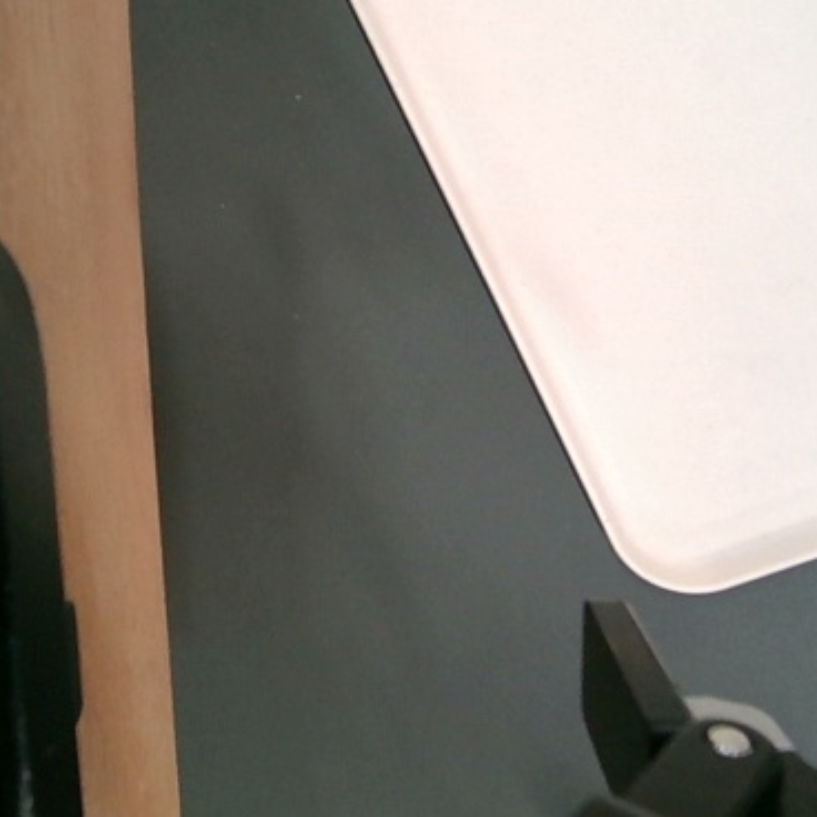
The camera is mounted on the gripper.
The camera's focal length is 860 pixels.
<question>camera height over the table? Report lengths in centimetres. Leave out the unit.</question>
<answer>36.0</answer>
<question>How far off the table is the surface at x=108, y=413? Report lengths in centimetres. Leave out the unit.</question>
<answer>18.3</answer>
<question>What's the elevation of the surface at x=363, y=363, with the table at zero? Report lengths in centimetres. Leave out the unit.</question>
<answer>0.0</answer>
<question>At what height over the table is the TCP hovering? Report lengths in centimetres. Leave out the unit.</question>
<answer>22.3</answer>
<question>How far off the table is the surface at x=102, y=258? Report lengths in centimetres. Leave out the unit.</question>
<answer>17.5</answer>
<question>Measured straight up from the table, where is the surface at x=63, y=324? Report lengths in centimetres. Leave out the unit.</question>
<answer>19.5</answer>
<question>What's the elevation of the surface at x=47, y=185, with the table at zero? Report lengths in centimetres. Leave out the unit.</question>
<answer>19.4</answer>
